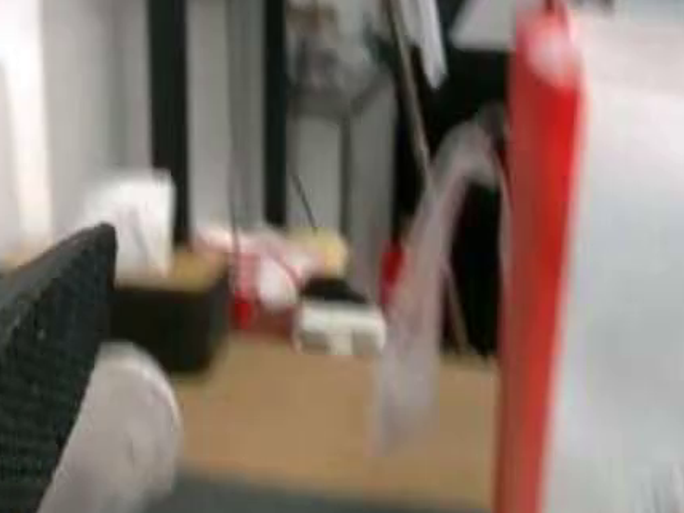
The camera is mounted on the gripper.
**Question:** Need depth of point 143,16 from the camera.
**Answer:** Estimated at 1050 millimeters.

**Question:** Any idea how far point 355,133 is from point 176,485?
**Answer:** Best guess: 1505 millimeters.

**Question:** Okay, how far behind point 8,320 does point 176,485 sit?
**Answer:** About 532 millimeters further away.

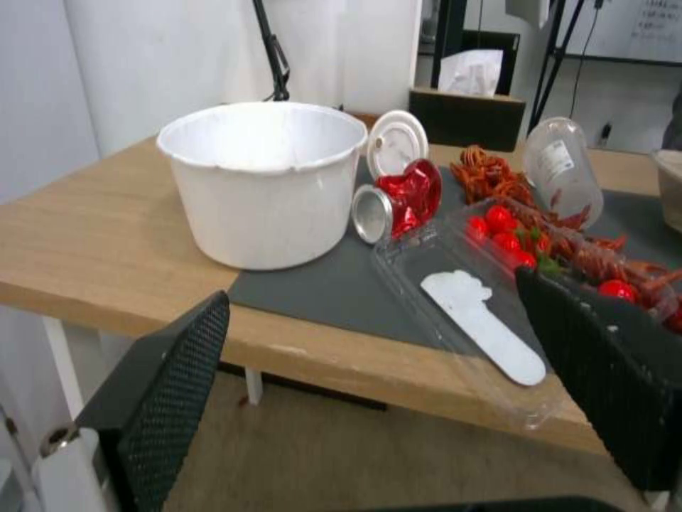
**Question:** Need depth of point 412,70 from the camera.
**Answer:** Estimated at 764 millimeters.

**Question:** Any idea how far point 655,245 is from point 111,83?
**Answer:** Best guess: 1210 millimeters.

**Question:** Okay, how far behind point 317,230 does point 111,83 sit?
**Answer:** About 602 millimeters further away.

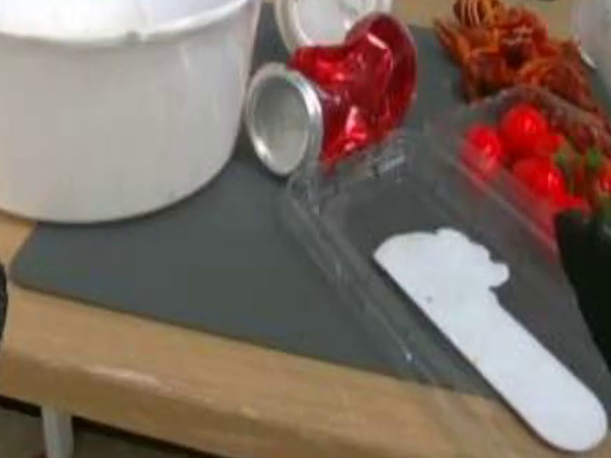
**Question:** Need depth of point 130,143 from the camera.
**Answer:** Estimated at 332 millimeters.

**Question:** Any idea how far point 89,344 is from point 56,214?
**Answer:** Best guess: 76 millimeters.

